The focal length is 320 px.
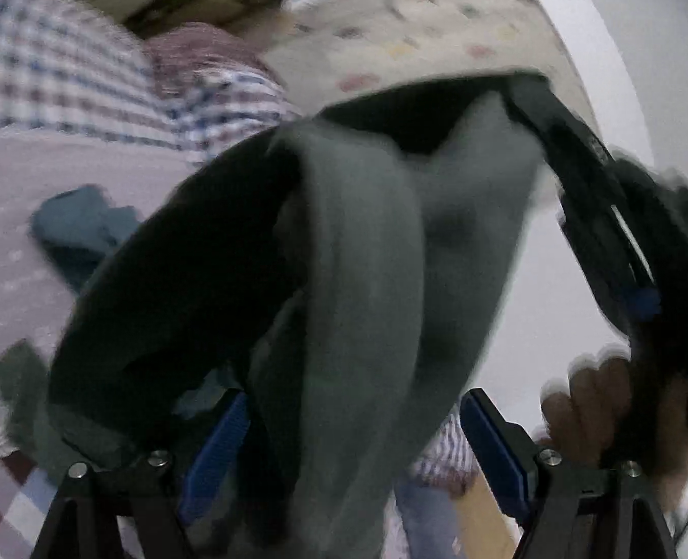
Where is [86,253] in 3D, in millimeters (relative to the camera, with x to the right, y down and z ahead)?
(-210, -27, 196)

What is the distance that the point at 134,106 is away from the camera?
383mm

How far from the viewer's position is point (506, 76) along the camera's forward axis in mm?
85

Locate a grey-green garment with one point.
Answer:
(359, 280)

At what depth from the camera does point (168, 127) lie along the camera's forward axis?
0.495m

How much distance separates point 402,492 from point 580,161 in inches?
50.08

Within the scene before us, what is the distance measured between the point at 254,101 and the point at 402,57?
79.2 centimetres

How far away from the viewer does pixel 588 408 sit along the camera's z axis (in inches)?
3.81

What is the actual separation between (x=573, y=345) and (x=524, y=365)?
36.7cm

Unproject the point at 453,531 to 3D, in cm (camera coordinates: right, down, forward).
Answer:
(41.3, 93.9, 86.0)

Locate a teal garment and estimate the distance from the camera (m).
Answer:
(83,229), 0.191 m

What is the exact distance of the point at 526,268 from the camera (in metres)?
1.293

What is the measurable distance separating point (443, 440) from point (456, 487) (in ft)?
1.047

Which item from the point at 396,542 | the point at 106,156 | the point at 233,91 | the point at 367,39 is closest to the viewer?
the point at 106,156

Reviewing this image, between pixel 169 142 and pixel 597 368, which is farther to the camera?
pixel 169 142

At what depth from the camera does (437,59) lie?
1051 millimetres

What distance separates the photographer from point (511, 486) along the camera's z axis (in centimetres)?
6.2

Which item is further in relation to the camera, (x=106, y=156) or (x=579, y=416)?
(x=106, y=156)

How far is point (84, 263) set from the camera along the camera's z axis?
7.88 inches
